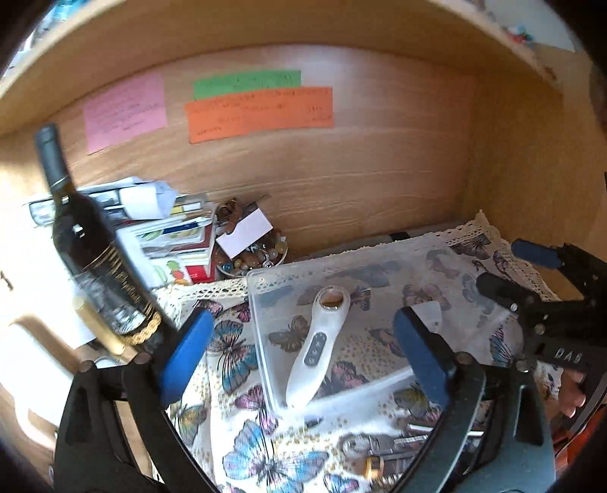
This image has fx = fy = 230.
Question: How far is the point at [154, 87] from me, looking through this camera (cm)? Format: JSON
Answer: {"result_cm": 21.0}

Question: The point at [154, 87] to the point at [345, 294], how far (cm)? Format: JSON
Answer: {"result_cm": 37.1}

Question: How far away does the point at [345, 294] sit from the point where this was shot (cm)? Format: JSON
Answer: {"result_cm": 26.5}

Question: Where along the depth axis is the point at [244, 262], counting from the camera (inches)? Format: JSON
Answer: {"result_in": 12.1}

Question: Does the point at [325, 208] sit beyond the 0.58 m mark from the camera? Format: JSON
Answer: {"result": false}

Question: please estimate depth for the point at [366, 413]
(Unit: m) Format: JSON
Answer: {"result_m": 0.177}

